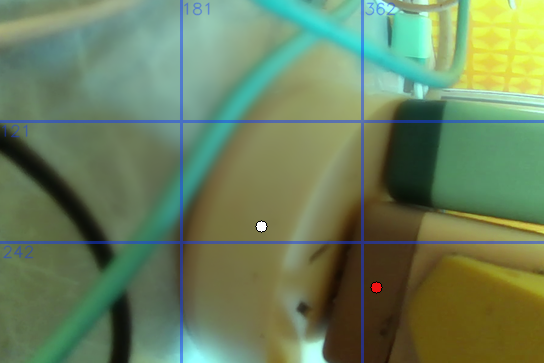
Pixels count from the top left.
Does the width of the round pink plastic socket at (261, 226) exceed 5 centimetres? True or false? false
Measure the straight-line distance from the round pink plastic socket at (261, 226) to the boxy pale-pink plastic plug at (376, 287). about 2.8 centimetres
